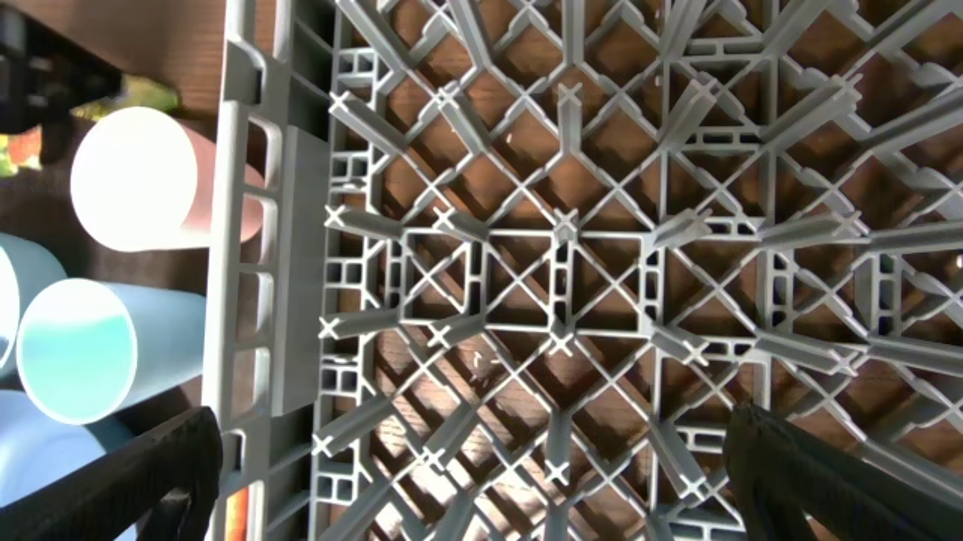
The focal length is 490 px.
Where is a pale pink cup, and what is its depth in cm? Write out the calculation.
Pixel: (142, 173)
Edges: (142, 107), (142, 250)
Span in the image = 250 - 107 = 143 px
True span ≈ 7.6 cm
Distance from the camera = focal length * true span / span in the image = 490 * 7.6 / 143 = 26.0 cm
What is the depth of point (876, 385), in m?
0.258
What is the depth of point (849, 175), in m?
0.248
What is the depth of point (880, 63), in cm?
25.8
